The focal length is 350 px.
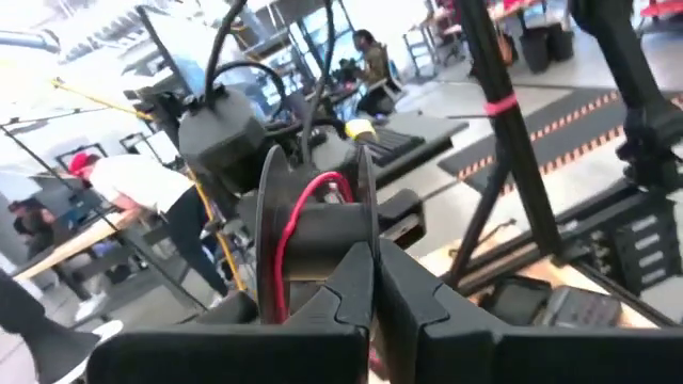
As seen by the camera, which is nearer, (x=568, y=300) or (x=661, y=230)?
(x=568, y=300)

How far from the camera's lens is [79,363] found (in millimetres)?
1456

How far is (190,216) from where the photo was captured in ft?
7.347

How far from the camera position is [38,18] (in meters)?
3.463

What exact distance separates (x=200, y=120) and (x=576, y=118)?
121.56 inches

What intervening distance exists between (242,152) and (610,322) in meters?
0.556

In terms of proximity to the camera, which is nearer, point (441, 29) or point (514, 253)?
point (514, 253)

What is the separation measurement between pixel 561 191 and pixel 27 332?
2699 millimetres

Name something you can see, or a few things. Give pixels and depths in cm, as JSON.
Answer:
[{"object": "black reel", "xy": [315, 229], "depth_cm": 12.4}]

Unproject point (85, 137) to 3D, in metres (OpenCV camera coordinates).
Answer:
(-3.022, -0.682, 4.001)

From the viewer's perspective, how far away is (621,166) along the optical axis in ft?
6.369

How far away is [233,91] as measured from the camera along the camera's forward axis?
0.257m

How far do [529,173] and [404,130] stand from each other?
0.631 metres

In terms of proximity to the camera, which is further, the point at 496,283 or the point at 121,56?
the point at 121,56

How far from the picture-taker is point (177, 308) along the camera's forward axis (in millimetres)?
2813

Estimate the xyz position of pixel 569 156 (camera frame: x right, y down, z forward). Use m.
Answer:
(1.471, -0.256, 2.242)

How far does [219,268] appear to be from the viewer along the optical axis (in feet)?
8.033

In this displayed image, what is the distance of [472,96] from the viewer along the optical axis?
13.587 ft
